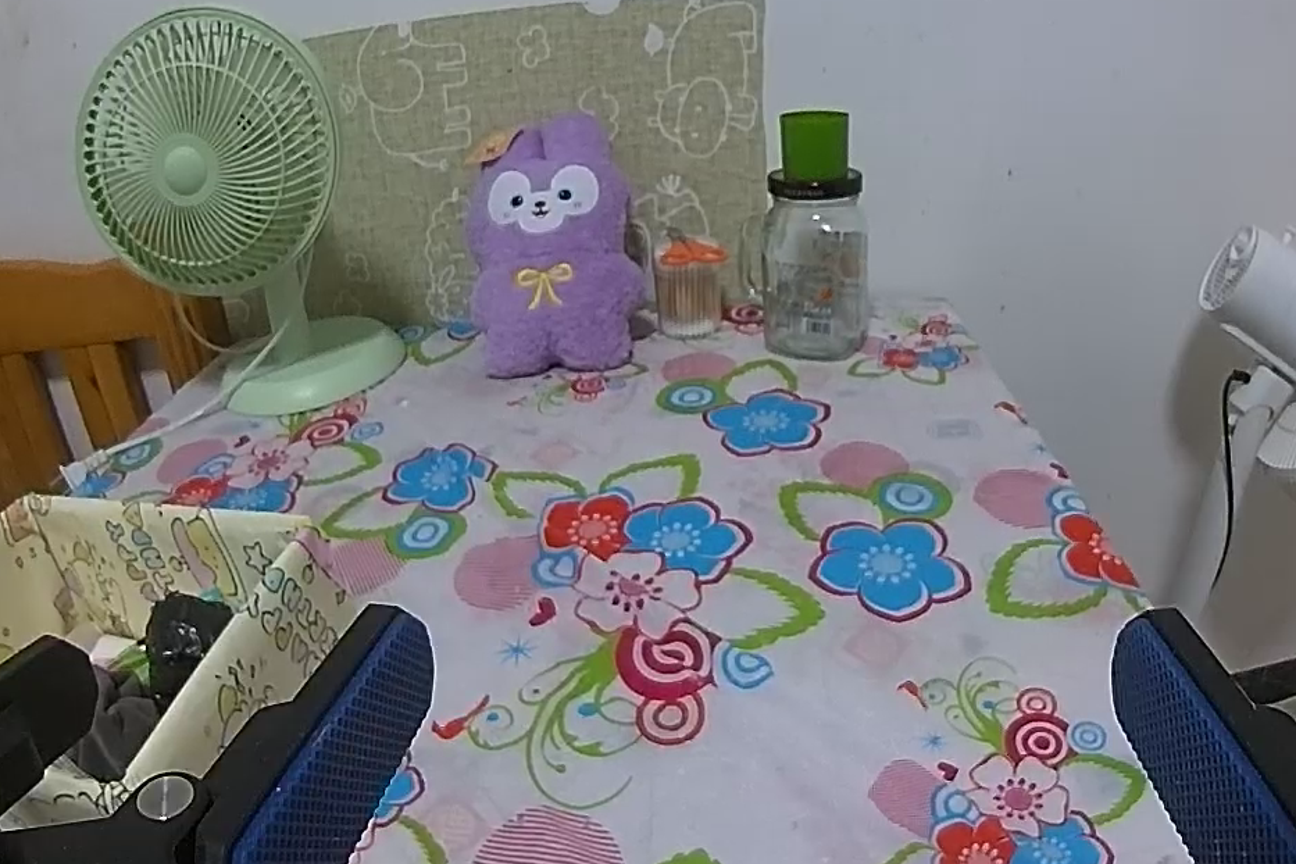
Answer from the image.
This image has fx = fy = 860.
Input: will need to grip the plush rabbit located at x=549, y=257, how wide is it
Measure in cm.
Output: My estimate is 13.2 cm.
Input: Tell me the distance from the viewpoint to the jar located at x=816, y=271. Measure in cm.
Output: The depth is 64.1 cm.
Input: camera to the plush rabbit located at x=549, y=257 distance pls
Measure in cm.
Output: I'd estimate 64.0 cm.
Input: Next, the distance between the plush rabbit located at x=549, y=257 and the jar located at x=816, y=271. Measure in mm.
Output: Estimated: 205 mm.
